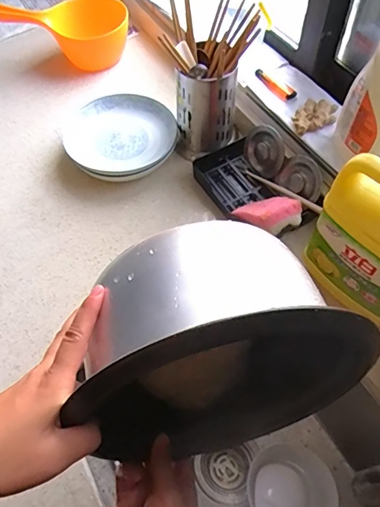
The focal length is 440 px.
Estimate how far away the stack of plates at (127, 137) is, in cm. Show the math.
Edge pixels: (62, 136), (178, 136)
Real span ≈ 20.4 cm
Apparent span = 178 - 62 = 116 px
Distance from the camera = focal length * real span / apparent span = 440 * 20.4 / 116 = 77.4 cm
